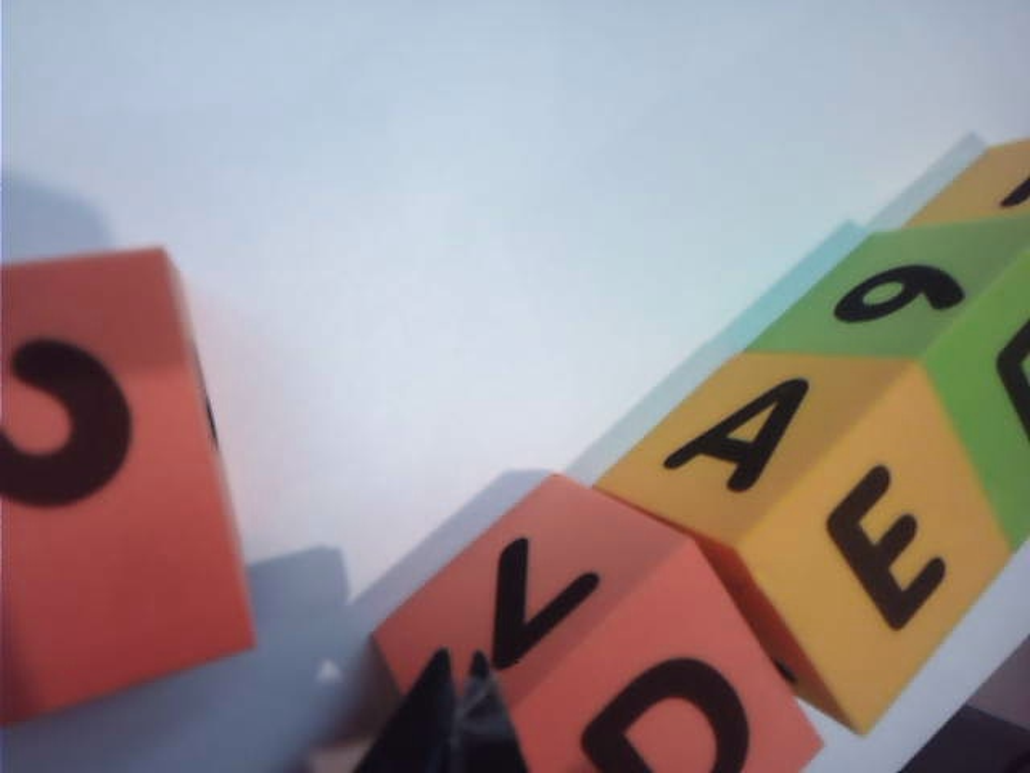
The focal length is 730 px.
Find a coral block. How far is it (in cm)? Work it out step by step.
Pixel: (123, 570)
Opposite edges: (77, 259), (128, 686)
Size in the image = √((128 − 77)² + (686 − 259)²) = 430 px
True size ≈ 4.9 cm
Distance from the camera = focal length × true size ÷ size in the image = 730 × 4.9 ÷ 430 = 8.3 cm
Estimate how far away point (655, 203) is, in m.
0.167
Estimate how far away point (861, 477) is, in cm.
13.0
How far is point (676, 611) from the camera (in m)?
0.116
